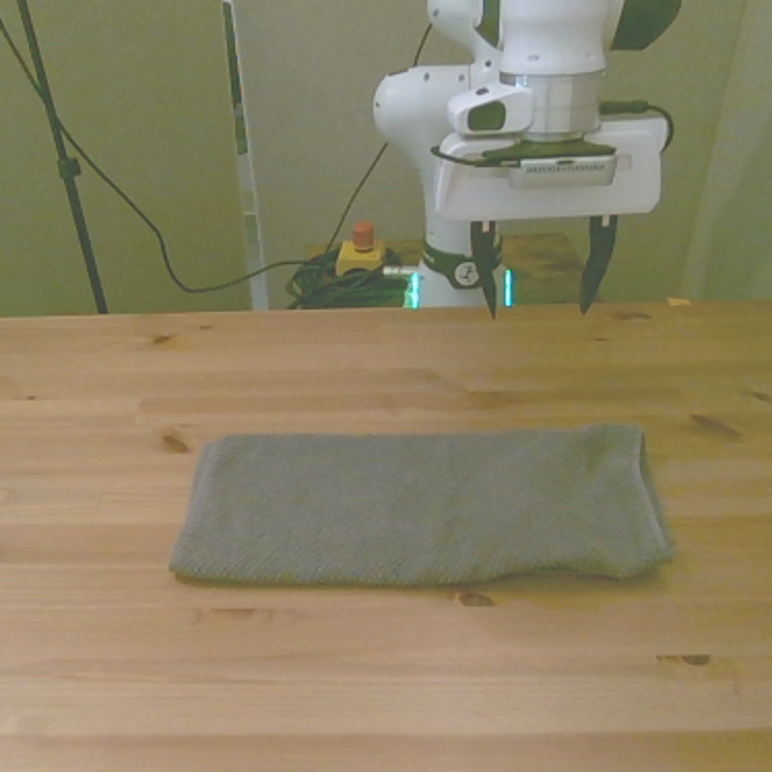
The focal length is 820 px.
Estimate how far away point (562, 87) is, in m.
0.648
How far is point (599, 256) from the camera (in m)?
0.747
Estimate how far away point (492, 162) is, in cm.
70.5
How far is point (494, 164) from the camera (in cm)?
70.6
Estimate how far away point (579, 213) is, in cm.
72.2
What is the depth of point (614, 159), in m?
0.702
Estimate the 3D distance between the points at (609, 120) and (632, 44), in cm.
8.9
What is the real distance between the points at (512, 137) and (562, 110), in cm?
4.4
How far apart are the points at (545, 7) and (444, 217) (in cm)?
18.7
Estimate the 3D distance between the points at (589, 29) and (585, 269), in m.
0.214
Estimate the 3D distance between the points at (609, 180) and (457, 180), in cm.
13.2
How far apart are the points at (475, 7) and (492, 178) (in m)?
0.150
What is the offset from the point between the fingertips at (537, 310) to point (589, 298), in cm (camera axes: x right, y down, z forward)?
4.4, -1.0, -1.9
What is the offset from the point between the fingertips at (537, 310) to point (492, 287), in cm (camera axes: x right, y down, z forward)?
-4.8, -2.0, -2.2
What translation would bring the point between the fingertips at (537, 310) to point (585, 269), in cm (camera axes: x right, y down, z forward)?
3.8, -3.7, -2.6
